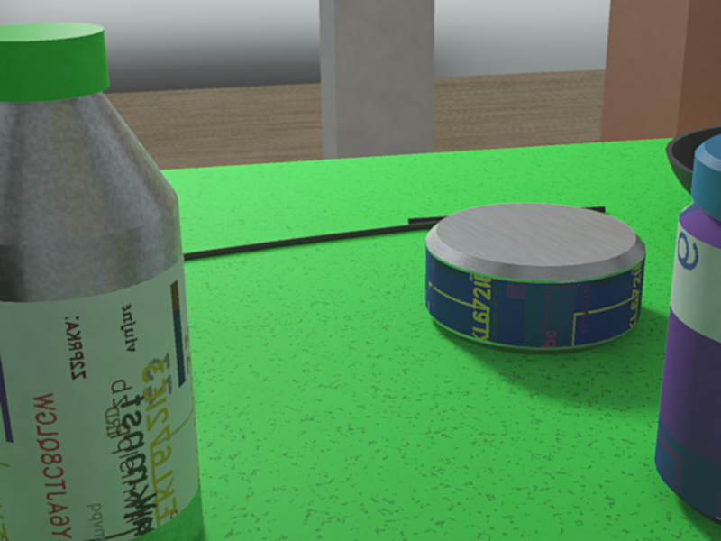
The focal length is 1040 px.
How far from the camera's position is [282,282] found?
45.3 centimetres

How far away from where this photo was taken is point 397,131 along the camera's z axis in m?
2.694

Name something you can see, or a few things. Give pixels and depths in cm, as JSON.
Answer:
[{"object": "can", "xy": [534, 278], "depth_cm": 36.8}]

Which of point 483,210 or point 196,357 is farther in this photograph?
point 483,210

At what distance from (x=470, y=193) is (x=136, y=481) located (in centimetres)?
36.0

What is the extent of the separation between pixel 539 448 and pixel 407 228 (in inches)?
8.30

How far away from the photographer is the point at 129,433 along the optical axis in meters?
0.244

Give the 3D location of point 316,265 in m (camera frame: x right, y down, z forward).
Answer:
(-0.020, -0.002, 0.473)

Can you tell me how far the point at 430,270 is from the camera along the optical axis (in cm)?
40.0

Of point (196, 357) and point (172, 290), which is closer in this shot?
point (172, 290)

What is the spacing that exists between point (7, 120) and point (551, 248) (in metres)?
0.220

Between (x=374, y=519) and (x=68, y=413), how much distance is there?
0.305ft

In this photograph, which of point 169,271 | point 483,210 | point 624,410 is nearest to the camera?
point 169,271

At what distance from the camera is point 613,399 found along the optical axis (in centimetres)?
34.9

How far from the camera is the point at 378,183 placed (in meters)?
0.598

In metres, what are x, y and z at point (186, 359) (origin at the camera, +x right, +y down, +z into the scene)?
(-0.044, 0.022, 0.259)

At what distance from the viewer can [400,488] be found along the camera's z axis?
300 millimetres

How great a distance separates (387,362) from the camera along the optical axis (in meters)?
0.378
